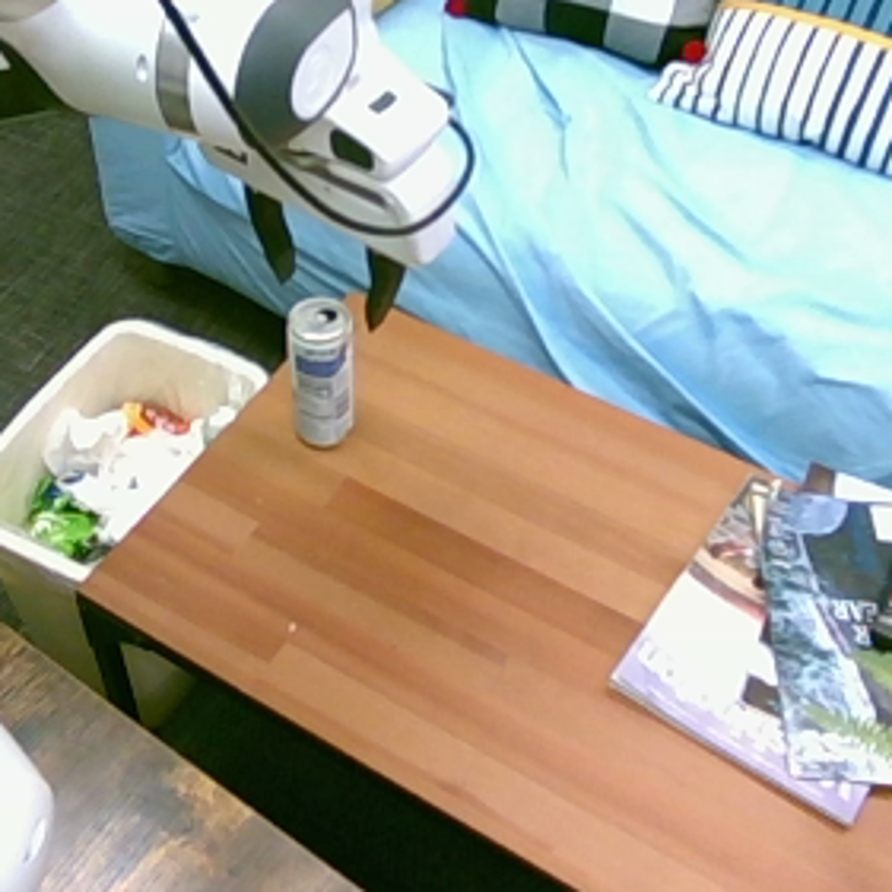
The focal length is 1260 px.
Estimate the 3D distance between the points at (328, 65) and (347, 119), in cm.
8.2
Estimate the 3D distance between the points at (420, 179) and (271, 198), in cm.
15.3
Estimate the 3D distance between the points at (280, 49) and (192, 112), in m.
0.058
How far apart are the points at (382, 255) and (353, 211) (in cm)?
4.0
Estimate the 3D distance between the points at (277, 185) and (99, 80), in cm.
20.8
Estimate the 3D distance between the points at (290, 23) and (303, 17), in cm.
0.9
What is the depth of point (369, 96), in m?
0.753
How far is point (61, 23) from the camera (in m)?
0.657
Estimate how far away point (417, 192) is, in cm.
76.0
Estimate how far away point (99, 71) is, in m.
0.662
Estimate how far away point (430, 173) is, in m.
0.765
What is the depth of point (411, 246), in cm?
79.4
